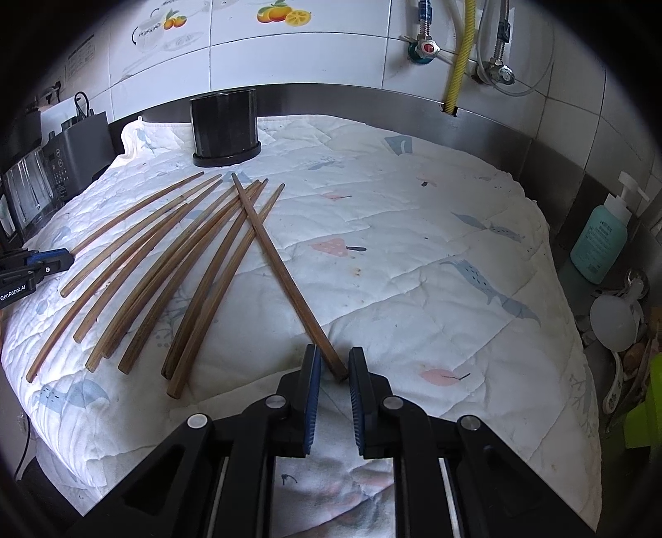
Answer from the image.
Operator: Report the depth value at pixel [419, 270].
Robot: 17.6 cm.
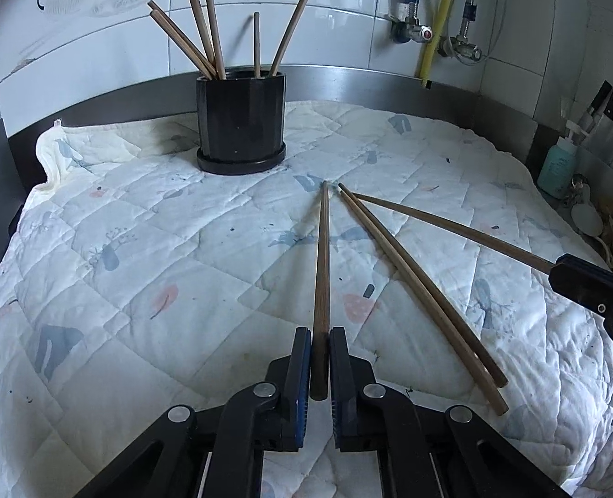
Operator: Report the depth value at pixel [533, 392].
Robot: 11.6 cm.
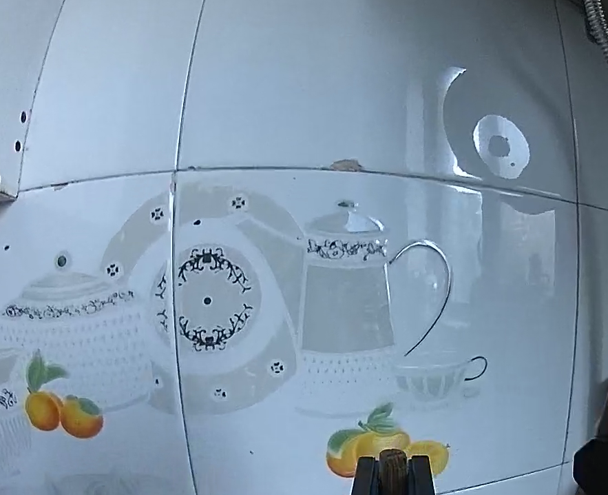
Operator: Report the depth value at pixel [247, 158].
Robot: 28.2 cm.
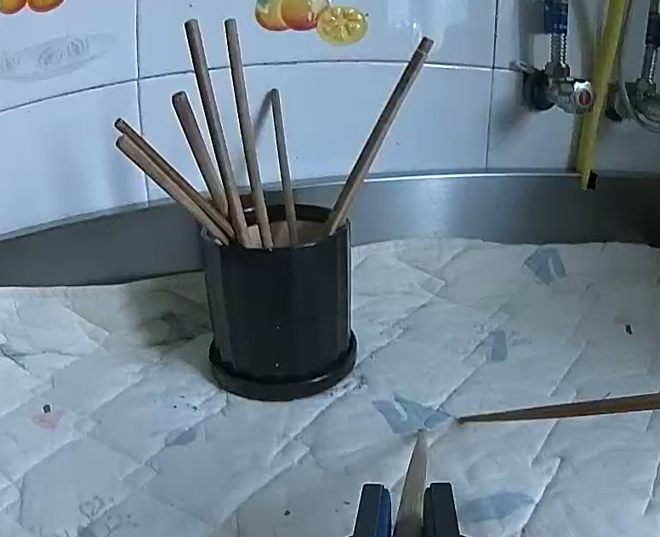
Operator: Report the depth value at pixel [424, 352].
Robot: 40.0 cm.
